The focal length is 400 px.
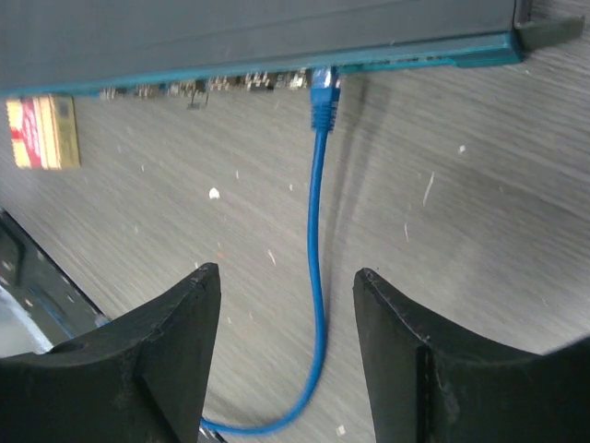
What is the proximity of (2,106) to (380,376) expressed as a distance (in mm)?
529

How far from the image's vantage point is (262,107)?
0.837ft

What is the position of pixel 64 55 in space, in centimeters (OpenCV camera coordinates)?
(-16.9, -12.1, 29.1)

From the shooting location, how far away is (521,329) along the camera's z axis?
193 mm

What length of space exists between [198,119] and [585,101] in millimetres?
227

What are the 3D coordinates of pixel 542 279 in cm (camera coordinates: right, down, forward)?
(11.5, 2.7, 18.4)

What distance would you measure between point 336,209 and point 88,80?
0.649 feet

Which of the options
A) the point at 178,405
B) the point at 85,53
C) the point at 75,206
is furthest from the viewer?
the point at 75,206

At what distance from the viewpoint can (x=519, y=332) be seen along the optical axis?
0.634ft

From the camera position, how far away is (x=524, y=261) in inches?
7.36

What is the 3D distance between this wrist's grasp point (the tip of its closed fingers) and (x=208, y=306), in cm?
3.4

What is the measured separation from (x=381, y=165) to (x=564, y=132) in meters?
0.084

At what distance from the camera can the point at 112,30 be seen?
25.6cm

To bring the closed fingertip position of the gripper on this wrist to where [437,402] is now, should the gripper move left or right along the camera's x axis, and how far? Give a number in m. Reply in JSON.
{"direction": "right", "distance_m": 0.026}

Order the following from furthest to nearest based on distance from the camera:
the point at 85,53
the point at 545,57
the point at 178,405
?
the point at 85,53 > the point at 545,57 > the point at 178,405

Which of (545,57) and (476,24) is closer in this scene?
(476,24)

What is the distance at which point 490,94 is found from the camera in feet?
0.601

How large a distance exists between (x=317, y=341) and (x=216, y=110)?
6.68 inches

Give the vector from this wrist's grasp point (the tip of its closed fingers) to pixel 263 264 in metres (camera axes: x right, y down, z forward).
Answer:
(-0.019, 0.010, 0.127)

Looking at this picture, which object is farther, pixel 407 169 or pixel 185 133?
pixel 185 133

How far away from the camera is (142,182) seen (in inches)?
13.19

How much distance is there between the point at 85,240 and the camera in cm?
40.3

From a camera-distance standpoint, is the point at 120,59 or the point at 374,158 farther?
the point at 120,59

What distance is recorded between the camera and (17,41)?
323 mm

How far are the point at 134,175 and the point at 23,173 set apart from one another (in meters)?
0.208

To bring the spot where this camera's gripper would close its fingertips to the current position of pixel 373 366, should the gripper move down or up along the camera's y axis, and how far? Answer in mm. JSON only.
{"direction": "down", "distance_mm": 20}

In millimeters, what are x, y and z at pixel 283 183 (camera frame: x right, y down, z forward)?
(-7, -24, 256)
